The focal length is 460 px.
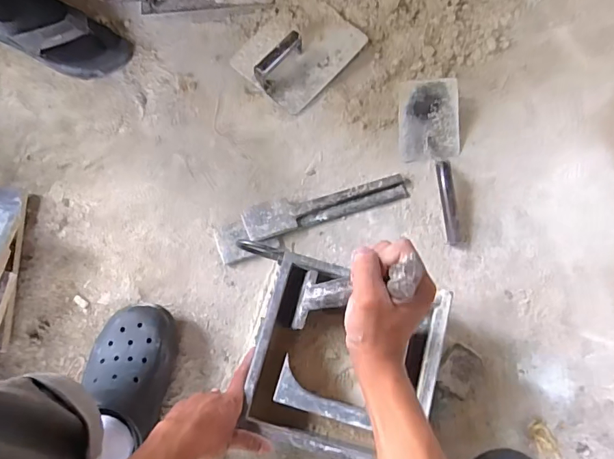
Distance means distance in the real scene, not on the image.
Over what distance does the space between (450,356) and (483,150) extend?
367mm

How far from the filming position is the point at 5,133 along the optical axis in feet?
2.56

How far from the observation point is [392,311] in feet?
1.21

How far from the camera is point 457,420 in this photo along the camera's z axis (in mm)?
685

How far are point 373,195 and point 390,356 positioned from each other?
0.44m

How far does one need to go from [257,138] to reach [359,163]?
18.3 cm

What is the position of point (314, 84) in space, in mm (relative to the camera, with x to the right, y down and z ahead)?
(14, -264, 844)

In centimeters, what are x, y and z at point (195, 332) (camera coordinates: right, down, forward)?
(-17.2, 15.8, 69.8)

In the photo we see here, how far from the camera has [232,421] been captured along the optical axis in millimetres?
524

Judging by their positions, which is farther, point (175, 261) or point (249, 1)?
point (249, 1)

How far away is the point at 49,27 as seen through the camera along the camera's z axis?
77.8 centimetres

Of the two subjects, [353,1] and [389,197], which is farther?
[353,1]

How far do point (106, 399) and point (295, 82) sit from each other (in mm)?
603

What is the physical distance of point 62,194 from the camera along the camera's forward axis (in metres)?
0.74

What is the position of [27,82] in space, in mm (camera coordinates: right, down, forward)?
(-505, -266, 820)

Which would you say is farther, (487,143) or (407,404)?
(487,143)

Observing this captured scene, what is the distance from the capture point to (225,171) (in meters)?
0.79

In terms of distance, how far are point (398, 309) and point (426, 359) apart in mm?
260

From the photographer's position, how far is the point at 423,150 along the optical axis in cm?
81.1

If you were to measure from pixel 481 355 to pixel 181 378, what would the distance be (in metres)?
0.46

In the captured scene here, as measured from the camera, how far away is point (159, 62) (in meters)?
0.85

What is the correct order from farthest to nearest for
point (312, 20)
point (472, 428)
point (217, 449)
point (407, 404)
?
point (312, 20) > point (472, 428) > point (217, 449) > point (407, 404)

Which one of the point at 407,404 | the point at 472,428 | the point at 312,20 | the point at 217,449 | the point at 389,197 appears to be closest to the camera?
the point at 407,404
